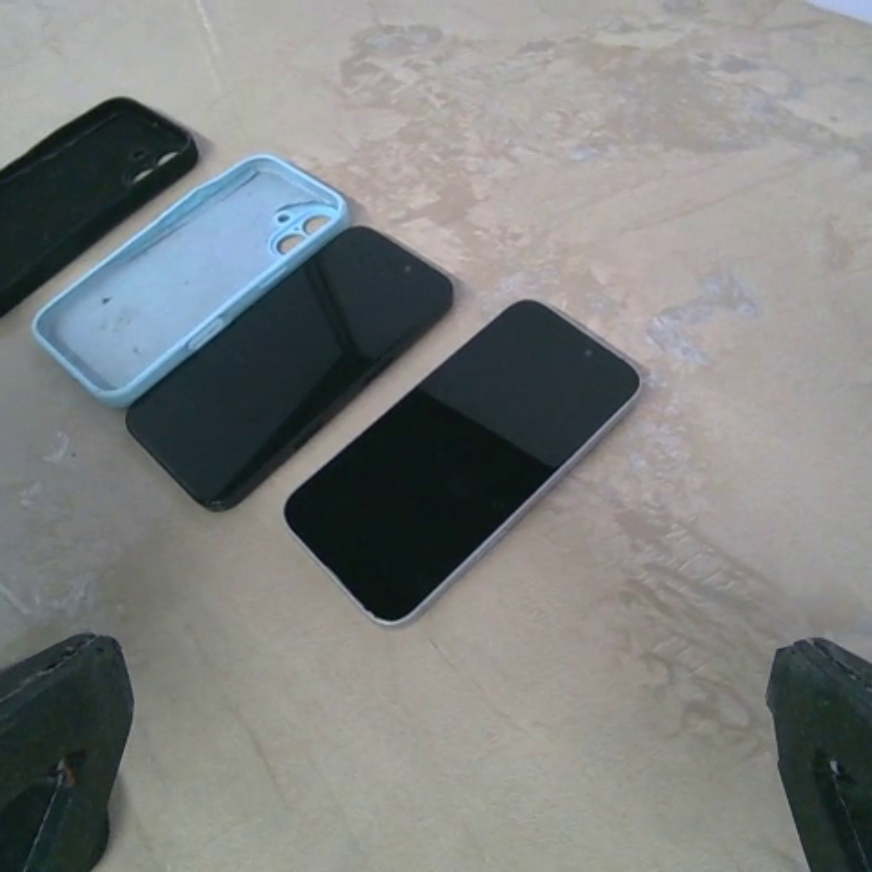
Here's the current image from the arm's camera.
Robot, is the black phone case at (57, 198) under 0.16 meters from your finger tips? Reply YES or NO.
Answer:
NO
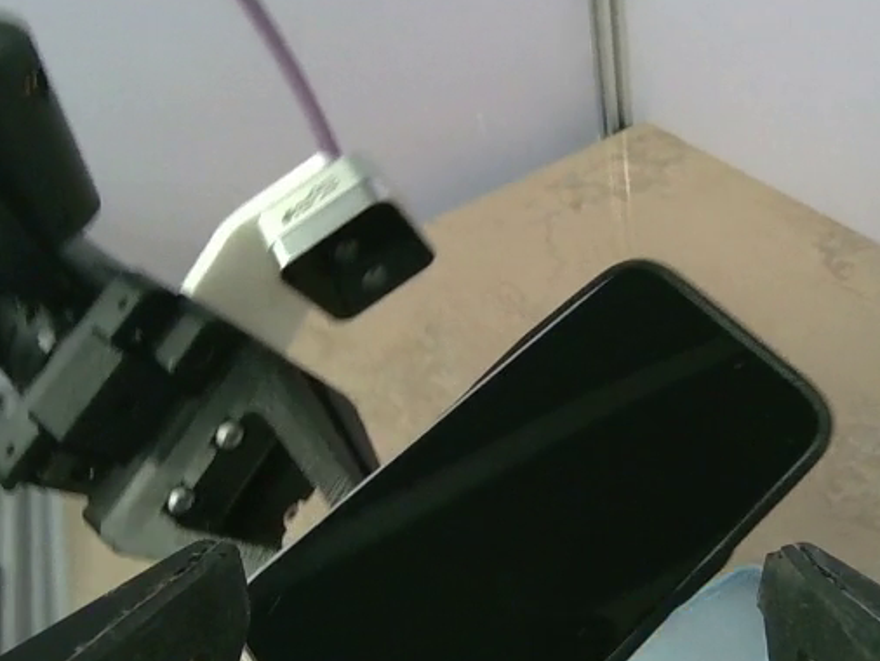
Robot, is the phone at (465, 600) under 0.1 meters from your finger tips? Reply YES or NO.
Answer:
YES
